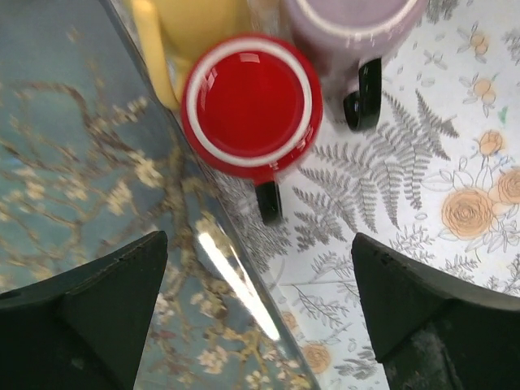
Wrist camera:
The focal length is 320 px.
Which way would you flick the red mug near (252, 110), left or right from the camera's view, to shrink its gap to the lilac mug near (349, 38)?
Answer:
Right.
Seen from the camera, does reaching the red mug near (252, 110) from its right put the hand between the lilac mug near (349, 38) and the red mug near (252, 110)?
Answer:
Yes.
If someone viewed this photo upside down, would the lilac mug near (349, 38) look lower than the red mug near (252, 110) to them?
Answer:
Yes.
